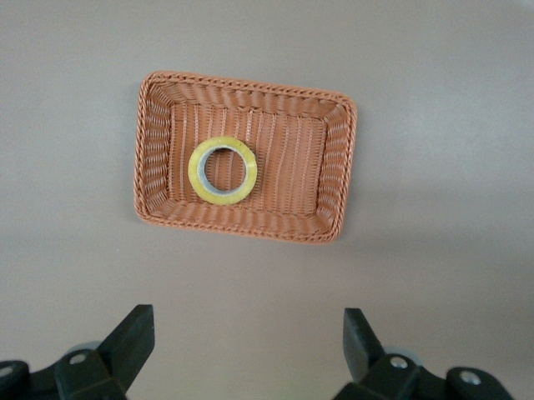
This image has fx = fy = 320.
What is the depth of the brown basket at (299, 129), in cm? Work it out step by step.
Physical span ≈ 34.4 cm
Edges: (136, 144), (350, 170)
Span in pixels = sqrt((350 - 136)^2 + (170 - 144)^2) = 216 px
Distance from the camera = focal length * physical span / span in pixels = 320 * 34.4 / 216 = 51.0 cm
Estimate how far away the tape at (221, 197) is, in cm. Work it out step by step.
Physical span ≈ 11.1 cm
Edges: (188, 170), (256, 170)
Span in pixels = 256 - 188 = 68 px
Distance from the camera = focal length * physical span / span in pixels = 320 * 11.1 / 68 = 52.2 cm
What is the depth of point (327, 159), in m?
0.563
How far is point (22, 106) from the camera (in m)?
0.562
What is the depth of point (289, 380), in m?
0.641
